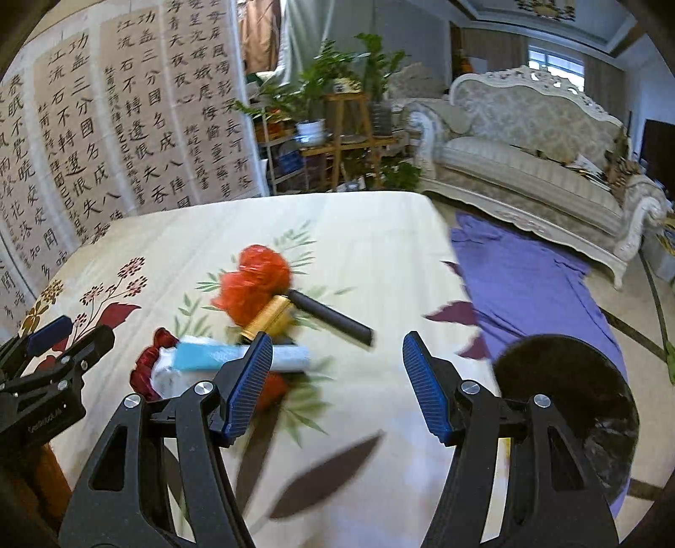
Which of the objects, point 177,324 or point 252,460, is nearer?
point 252,460

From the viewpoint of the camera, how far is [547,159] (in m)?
1.13

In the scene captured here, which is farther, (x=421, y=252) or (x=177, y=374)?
(x=421, y=252)

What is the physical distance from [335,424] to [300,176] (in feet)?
5.38

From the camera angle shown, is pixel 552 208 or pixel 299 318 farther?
pixel 552 208

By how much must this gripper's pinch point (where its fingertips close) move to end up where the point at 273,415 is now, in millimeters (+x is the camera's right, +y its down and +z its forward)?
(-46, 62, 28)

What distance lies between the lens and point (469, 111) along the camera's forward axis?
5.304ft

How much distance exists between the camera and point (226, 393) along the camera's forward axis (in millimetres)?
69

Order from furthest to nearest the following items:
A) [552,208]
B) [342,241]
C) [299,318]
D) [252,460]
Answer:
[552,208], [342,241], [299,318], [252,460]

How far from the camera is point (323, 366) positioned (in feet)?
0.61

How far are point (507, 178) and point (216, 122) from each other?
152.8 centimetres

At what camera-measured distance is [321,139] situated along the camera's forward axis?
4.070ft

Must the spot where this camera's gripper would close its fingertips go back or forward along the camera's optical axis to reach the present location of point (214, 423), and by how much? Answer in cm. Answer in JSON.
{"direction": "back", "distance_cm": 7.1}

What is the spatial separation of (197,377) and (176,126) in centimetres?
108.0

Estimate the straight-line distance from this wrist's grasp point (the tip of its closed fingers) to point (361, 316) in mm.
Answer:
91

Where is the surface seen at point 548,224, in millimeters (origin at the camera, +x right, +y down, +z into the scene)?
(1227, -281, 1140)

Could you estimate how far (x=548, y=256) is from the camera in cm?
115.3

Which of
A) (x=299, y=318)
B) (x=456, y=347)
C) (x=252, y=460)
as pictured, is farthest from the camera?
(x=299, y=318)

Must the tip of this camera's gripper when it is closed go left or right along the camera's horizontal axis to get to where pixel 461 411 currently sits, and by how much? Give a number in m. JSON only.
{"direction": "right", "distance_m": 0.038}

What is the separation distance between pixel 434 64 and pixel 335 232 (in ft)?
14.85

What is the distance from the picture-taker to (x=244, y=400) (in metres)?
0.07

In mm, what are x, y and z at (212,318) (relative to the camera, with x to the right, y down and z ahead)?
(-122, 44, 229)

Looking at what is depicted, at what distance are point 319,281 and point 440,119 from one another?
1596mm

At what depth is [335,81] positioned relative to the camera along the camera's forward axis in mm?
1104

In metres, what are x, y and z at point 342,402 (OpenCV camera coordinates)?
(0.003, 0.089, 0.162)

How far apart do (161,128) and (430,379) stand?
116.2cm

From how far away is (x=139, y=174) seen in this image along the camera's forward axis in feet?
2.48
